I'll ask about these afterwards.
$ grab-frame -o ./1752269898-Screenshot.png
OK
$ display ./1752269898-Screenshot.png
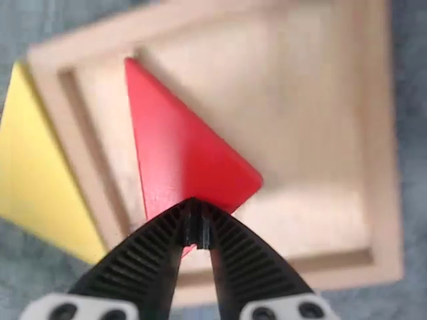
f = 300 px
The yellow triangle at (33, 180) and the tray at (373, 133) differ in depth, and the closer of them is the tray.
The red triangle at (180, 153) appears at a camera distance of 12.1 centimeters.
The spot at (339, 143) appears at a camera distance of 11.6 centimeters.
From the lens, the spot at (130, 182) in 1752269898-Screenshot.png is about 13.3 centimeters away.
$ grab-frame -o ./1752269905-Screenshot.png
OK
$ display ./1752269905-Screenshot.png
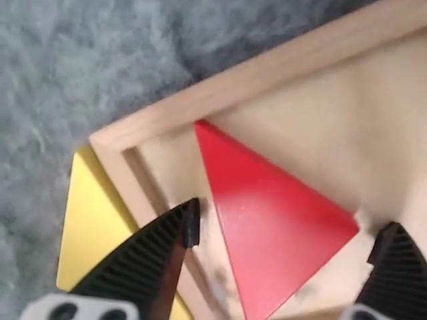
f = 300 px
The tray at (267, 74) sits 9.3 centimeters from the camera.
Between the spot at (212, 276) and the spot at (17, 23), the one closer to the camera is the spot at (17, 23).
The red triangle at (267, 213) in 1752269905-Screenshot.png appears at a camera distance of 11.1 centimeters.
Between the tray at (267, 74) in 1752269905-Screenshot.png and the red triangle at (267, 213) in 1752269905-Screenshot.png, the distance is 5.0 centimeters.
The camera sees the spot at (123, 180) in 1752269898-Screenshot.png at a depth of 13.3 centimeters.
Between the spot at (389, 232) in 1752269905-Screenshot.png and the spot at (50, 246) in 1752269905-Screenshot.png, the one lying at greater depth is the spot at (50, 246) in 1752269905-Screenshot.png.
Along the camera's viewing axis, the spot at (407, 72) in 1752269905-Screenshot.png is 9.5 centimeters out.
